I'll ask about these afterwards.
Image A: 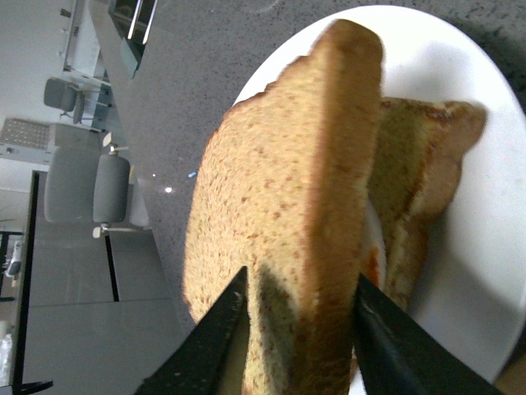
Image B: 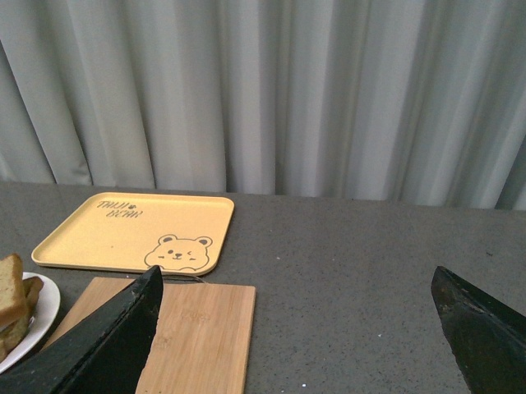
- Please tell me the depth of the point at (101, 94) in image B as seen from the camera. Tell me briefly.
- 24.0 in.
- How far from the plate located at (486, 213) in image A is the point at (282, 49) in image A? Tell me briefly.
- ~5.8 in
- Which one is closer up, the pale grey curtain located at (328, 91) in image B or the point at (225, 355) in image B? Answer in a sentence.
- Pretty sure it's the point at (225, 355) in image B.
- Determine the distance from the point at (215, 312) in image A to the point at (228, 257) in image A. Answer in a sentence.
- I'd say 2.1 in.
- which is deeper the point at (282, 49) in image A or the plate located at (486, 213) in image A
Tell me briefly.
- Probably the point at (282, 49) in image A.
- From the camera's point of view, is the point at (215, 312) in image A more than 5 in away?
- no
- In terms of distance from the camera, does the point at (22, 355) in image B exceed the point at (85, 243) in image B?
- no
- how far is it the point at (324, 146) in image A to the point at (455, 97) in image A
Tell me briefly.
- Looks like 2.6 in.
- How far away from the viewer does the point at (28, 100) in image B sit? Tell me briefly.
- 25.0 in.
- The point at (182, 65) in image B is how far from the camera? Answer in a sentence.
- I'd say 22.9 in.
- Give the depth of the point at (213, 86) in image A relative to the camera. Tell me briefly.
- Somewhere near 13.2 in.
